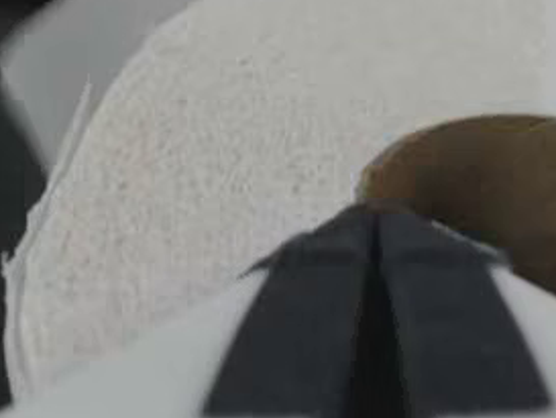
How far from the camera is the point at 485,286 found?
9.2 centimetres

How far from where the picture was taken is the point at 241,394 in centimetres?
7.7

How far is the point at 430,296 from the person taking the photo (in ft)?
0.30

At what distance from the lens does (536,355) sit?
81mm

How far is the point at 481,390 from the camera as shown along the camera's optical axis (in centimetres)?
7.6

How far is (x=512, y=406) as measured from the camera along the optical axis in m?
0.07

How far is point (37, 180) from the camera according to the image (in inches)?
20.57

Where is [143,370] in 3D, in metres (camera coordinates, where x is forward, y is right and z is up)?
(0.081, -0.008, -0.010)

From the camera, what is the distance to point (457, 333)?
8.4 cm

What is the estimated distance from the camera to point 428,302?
90mm
